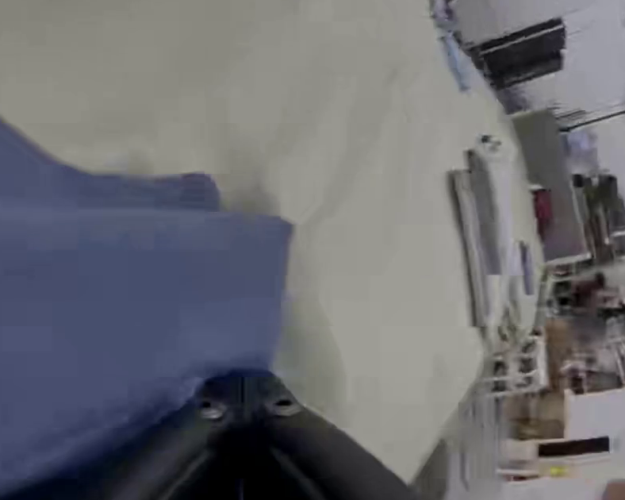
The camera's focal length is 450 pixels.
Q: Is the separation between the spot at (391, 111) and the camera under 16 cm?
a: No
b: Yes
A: a
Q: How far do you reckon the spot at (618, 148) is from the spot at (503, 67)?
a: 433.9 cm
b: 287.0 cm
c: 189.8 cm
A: c
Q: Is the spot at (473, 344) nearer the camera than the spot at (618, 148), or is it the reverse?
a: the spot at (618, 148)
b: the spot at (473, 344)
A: b
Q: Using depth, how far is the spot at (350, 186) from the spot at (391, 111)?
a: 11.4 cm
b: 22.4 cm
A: a
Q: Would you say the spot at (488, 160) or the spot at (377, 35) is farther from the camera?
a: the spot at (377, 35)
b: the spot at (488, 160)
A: b
